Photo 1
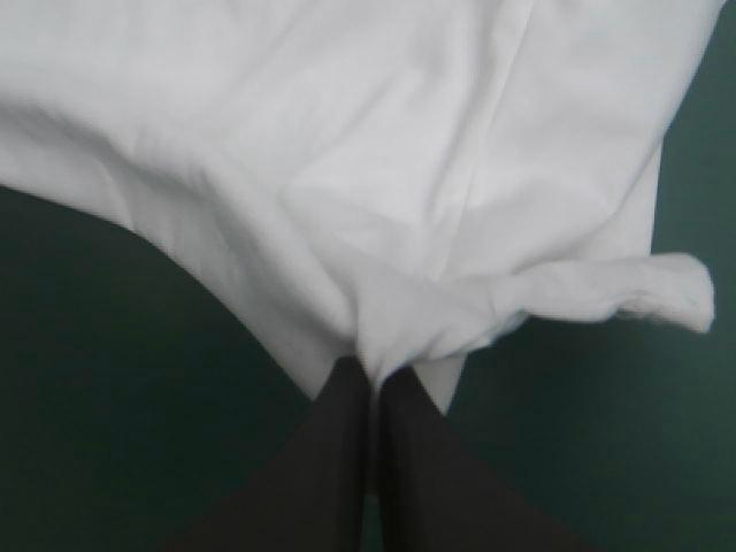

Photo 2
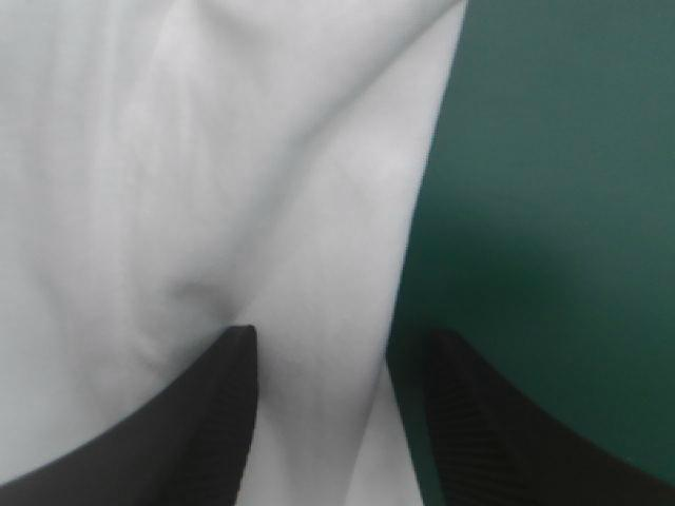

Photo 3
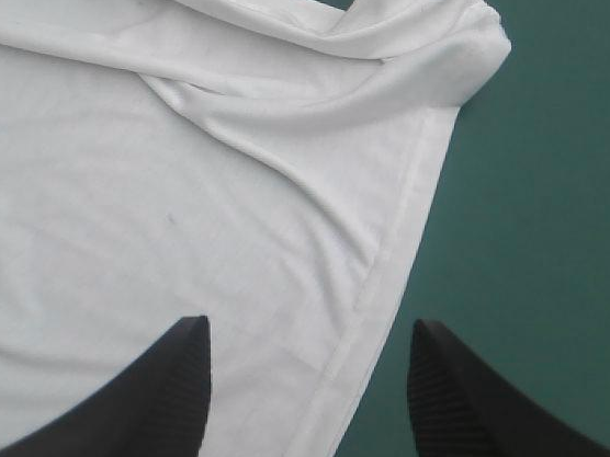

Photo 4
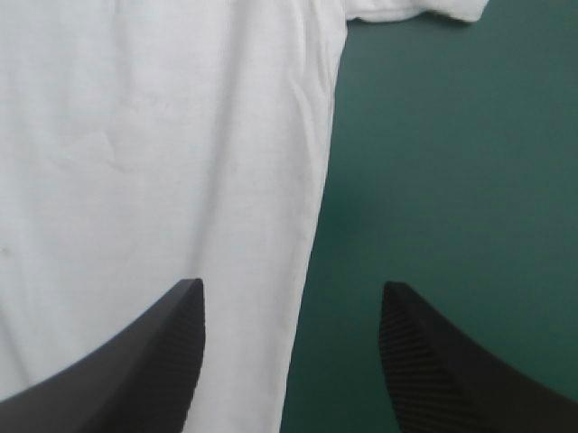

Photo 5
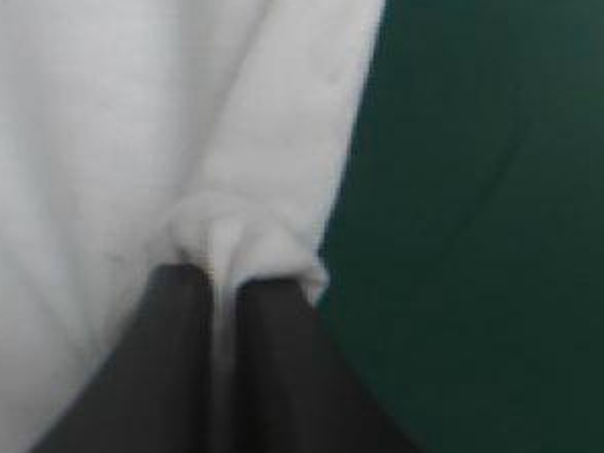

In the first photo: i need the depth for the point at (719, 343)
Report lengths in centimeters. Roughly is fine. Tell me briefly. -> It's about 19 cm away.
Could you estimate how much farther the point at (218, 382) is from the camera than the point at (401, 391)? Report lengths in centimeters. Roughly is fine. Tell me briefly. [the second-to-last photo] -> It's 12 cm farther away.
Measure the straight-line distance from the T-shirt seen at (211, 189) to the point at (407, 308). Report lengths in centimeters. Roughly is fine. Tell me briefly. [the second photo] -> They're about 5 cm apart.
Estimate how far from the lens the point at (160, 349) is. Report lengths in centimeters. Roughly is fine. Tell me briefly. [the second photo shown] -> I'd estimate 13 cm.
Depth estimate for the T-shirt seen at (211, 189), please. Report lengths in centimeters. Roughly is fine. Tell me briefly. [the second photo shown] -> Close to 12 cm.
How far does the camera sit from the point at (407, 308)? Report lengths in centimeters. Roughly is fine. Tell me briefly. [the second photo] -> The depth is 13 cm.
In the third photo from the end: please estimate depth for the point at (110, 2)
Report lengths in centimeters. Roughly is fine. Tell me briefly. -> Its depth is about 35 cm.
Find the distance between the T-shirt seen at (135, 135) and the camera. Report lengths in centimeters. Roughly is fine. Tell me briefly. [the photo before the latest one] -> Roughly 22 cm.
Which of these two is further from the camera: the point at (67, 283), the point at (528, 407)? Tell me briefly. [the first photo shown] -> That would be the point at (67, 283).
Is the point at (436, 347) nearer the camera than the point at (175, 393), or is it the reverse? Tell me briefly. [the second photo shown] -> Pretty sure it's the point at (175, 393).
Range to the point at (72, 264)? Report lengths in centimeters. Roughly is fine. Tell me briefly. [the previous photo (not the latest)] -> It's roughly 22 cm from the lens.
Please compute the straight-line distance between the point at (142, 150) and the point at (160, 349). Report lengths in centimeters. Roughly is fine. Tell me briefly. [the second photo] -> 5 cm
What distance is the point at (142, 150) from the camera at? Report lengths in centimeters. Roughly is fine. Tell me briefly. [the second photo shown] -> It's about 12 cm away.
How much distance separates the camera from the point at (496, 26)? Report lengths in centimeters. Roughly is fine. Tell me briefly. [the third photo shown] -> Looks like 36 cm.
